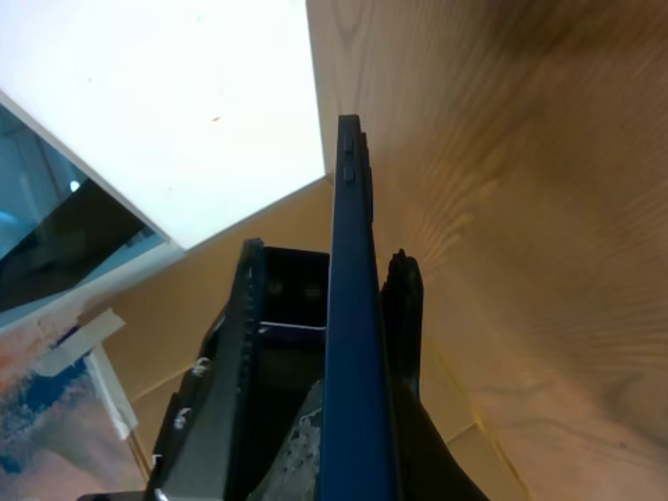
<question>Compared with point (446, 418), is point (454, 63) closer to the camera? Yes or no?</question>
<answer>Yes.</answer>
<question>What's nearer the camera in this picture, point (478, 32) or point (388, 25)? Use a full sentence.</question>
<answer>Between point (478, 32) and point (388, 25), the one closer to the camera is point (478, 32).</answer>
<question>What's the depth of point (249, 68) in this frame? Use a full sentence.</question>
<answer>Point (249, 68) sits 61.6 cm from the camera.</answer>
